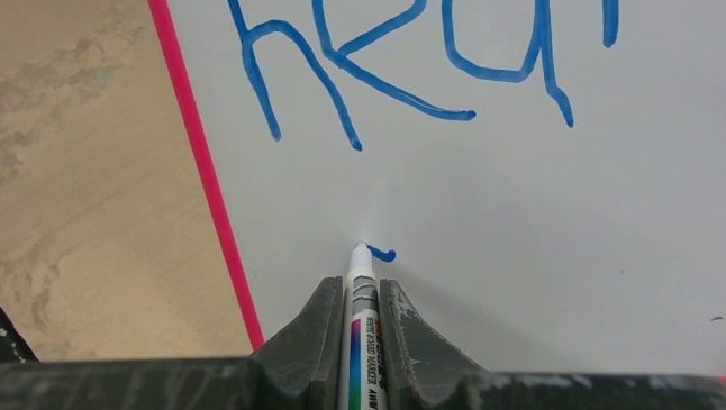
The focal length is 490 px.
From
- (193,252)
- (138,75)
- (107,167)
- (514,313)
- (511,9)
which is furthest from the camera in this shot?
(138,75)

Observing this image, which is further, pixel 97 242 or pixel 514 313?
pixel 97 242

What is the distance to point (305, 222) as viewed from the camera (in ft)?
0.596

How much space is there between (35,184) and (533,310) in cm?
34.0

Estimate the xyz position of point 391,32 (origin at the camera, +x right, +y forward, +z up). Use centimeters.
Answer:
(0.9, 15.4, 5.5)

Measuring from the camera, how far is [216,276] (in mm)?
283

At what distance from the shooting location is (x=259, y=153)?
175 millimetres

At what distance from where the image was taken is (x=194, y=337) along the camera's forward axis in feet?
0.878

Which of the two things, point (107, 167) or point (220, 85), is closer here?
point (220, 85)

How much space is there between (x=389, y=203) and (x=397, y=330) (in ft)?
0.268

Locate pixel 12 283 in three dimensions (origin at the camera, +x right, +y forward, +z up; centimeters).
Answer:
(-22.0, 30.6, -4.9)

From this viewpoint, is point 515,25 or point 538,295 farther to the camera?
point 538,295

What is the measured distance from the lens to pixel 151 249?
30.0 cm

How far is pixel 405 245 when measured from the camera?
0.592 ft

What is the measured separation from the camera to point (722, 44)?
5.61 inches

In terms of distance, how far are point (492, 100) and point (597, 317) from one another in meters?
0.095

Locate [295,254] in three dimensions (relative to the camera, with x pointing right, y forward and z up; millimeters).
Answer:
(-26, 186, -19)

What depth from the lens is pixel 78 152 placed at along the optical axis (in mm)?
351

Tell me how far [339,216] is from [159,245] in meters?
0.169

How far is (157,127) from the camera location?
1.143ft

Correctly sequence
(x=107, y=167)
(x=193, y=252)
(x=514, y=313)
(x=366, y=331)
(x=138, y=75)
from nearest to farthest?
(x=366, y=331)
(x=514, y=313)
(x=193, y=252)
(x=107, y=167)
(x=138, y=75)

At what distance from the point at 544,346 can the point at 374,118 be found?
11.3cm

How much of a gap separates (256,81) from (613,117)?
0.385ft
